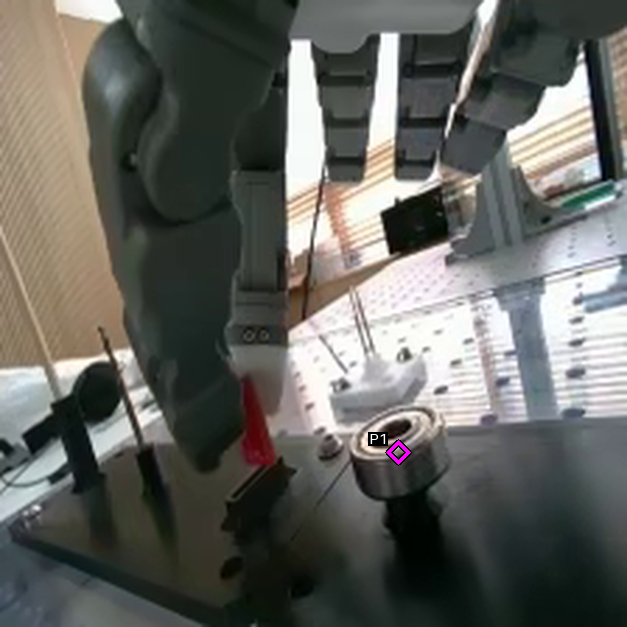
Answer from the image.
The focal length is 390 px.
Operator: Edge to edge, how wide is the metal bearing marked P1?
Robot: 0.022 meters
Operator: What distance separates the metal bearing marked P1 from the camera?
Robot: 0.086 meters
